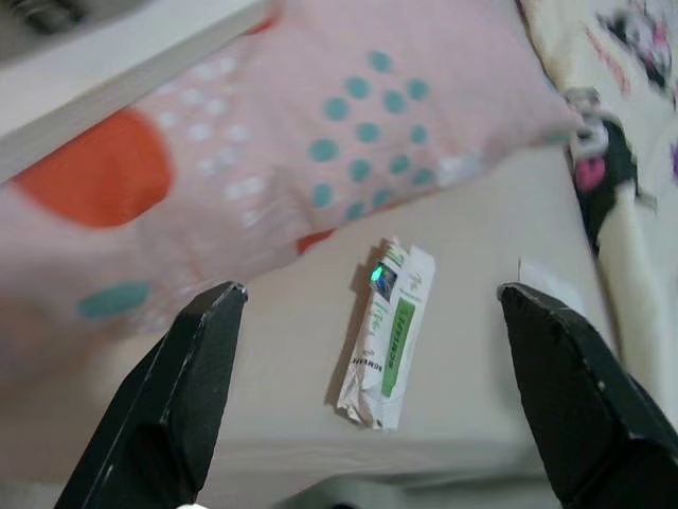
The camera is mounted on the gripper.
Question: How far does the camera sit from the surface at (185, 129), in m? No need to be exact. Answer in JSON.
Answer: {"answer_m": 0.22}

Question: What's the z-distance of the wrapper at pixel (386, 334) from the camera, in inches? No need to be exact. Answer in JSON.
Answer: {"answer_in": 13}

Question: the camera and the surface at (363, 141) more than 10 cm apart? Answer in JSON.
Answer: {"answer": true}

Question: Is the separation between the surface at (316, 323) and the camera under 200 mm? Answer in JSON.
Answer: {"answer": false}

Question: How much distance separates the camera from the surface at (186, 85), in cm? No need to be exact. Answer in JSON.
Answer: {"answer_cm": 22}

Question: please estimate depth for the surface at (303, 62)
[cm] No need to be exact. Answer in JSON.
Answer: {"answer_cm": 25}

